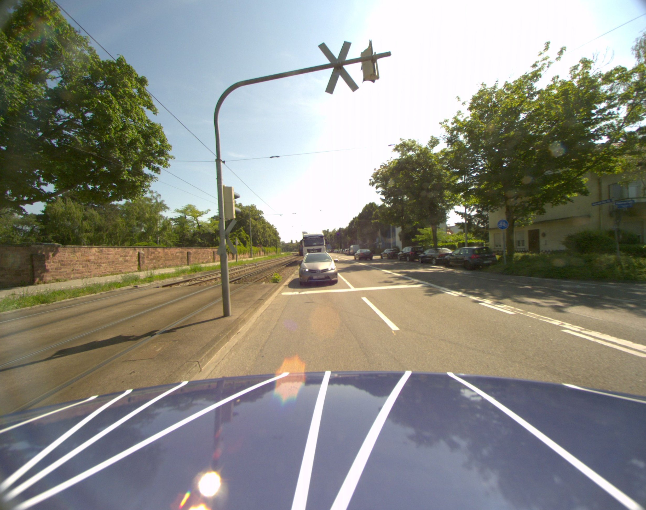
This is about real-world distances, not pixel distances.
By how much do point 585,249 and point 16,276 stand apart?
101 ft

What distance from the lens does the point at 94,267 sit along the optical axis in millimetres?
15715

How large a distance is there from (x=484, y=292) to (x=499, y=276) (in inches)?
263

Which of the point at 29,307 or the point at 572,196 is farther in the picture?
the point at 572,196

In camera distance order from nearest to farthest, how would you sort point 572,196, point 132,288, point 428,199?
point 132,288 < point 572,196 < point 428,199

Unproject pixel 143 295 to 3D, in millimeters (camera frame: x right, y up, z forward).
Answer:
(-7178, -1626, 9760)

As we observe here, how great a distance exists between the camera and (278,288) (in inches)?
403

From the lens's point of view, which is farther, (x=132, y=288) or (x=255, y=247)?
(x=255, y=247)

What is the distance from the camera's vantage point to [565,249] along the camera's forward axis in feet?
59.6

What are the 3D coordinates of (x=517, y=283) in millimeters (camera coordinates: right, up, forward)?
(8258, -1180, 9854)

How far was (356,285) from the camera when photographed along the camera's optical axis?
35.0ft

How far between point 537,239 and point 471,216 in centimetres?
2400

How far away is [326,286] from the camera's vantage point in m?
10.8

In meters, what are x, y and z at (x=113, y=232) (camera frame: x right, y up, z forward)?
(-38.73, 4.09, 45.12)

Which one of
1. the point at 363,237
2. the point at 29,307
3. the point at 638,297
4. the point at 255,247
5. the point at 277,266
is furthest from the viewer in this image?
the point at 363,237

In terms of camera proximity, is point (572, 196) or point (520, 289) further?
point (572, 196)

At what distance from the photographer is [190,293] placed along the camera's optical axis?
9.62m

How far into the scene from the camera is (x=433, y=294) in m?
7.92

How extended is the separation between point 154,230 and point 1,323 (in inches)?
1704

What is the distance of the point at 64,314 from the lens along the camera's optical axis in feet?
23.2

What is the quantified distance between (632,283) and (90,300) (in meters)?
20.6

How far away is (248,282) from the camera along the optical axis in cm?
1290

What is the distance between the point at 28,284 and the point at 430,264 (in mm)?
25867
